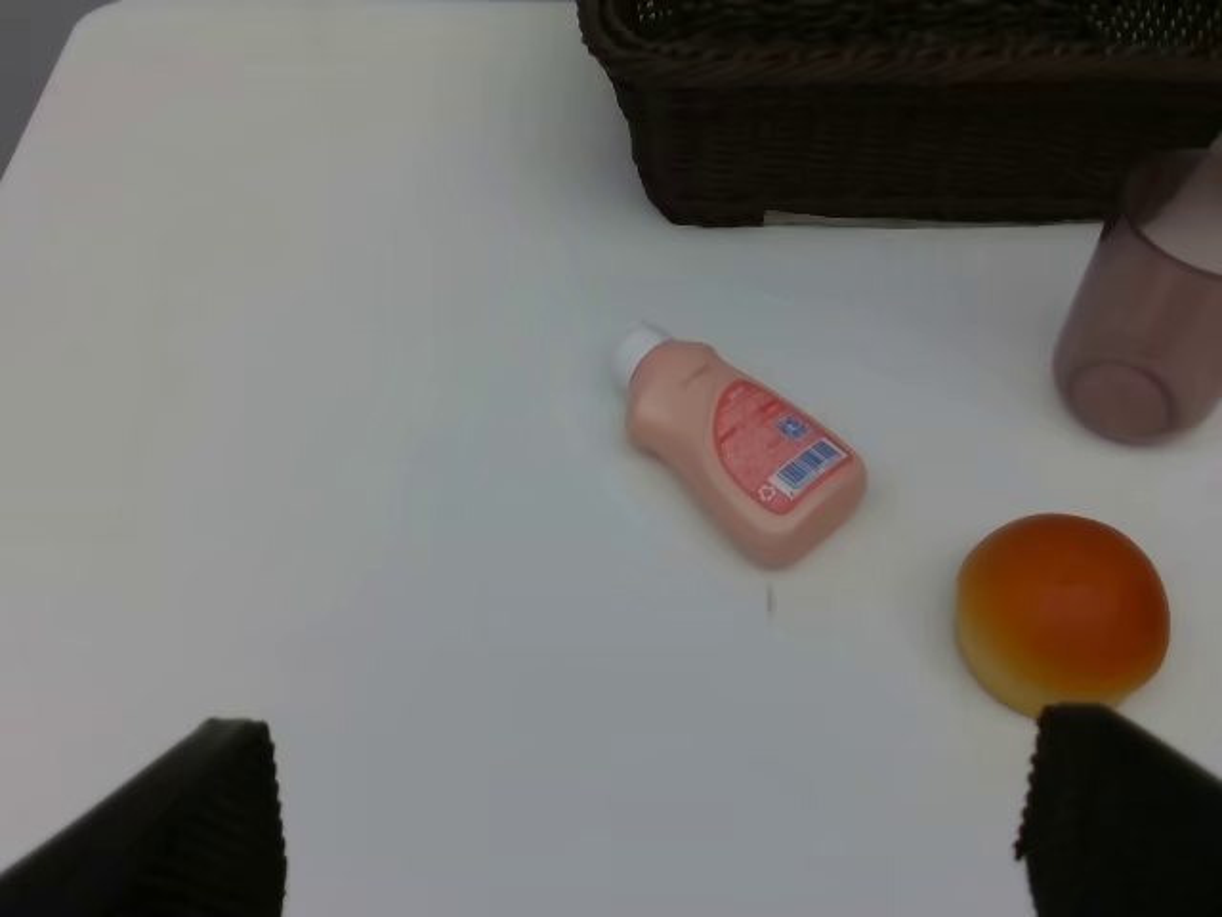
Q: Longest side of the pink bottle seen at 760,463 — how long? Say it as you would aloud.
A: Eleven centimetres.
Q: Jaw opening for the pink bottle seen at 760,463? Say it as you would aloud.
A: Five centimetres.
Q: Where along the depth axis is the pink bottle seen at 760,463, counting from the camera? Say it as you would aloud.
A: Forty-one centimetres.
